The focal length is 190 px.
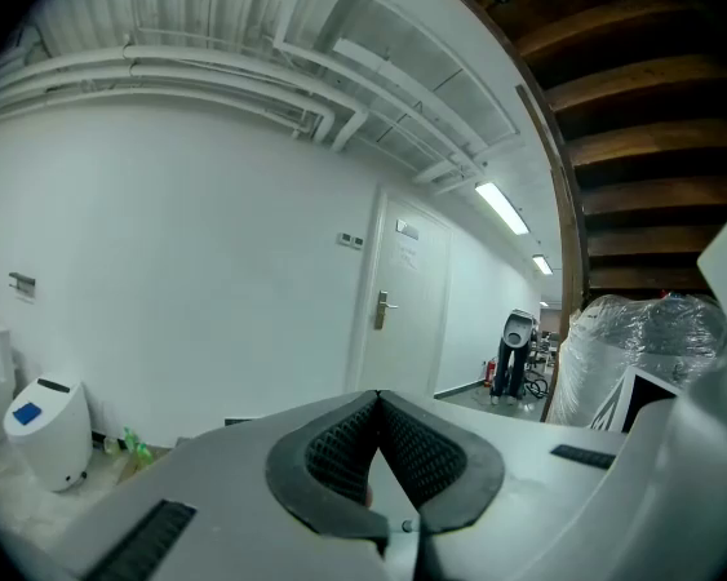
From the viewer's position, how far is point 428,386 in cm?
228.5

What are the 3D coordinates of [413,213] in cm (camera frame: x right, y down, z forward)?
(58.8, -92.0, 219.0)

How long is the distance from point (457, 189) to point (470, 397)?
3168 millimetres

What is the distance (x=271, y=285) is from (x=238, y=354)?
57.1cm

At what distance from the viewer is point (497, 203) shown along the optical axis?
1986mm

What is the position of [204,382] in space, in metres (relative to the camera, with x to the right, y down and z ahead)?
(-1.169, 0.655, 1.130)

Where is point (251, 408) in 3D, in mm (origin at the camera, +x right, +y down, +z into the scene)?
(-900, 918, 1285)

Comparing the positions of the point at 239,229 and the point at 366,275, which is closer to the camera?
the point at 239,229

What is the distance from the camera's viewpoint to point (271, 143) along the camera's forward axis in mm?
1399

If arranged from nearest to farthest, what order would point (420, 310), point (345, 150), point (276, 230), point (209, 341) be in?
point (209, 341)
point (276, 230)
point (345, 150)
point (420, 310)

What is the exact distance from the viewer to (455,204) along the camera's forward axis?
2.63m

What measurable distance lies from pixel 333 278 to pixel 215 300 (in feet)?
3.08

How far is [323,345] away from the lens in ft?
5.31

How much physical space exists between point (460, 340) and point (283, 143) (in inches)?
125.13

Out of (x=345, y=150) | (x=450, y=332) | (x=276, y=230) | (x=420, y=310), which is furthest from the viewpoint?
(x=450, y=332)

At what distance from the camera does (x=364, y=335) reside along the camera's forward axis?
182.1 centimetres

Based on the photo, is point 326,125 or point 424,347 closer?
point 326,125

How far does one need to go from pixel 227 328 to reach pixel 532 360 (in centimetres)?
544.4

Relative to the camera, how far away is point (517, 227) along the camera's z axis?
7.740 ft

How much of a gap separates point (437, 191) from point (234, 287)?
248.0 centimetres

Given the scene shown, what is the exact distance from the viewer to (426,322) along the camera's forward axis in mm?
2263

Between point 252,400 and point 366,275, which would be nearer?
point 252,400

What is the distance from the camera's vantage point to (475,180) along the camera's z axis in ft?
5.91
